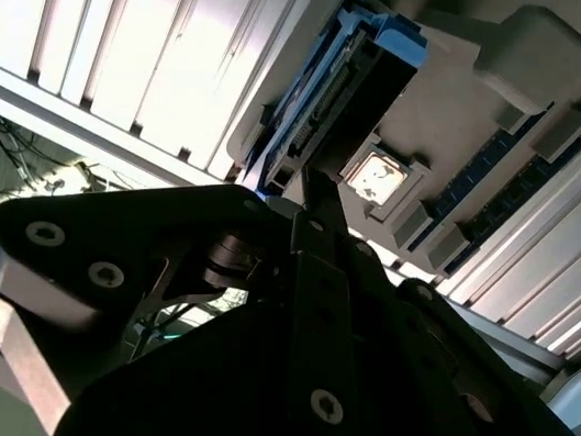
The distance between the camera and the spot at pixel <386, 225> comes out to 13in.
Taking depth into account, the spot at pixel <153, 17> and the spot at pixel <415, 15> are 7in apart.
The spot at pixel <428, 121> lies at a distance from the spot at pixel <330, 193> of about 7in.
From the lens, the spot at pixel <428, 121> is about 12in away.
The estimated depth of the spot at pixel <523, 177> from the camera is 12in.
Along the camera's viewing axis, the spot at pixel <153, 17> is 11in out.
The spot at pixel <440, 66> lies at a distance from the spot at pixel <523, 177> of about 4in.
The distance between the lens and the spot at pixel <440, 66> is 11in.
